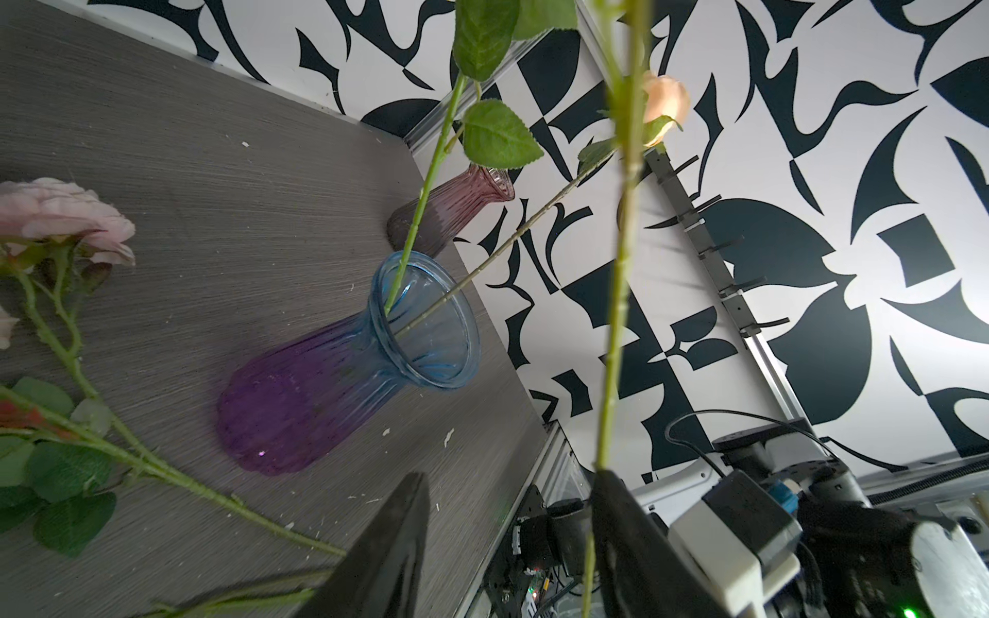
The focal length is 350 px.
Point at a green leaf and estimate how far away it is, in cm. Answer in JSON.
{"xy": [499, 142], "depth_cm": 18.6}
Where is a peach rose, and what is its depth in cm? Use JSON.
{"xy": [667, 97], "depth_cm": 27.5}
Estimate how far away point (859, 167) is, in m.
0.571
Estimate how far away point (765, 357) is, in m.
0.635
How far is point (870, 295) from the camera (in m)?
0.587
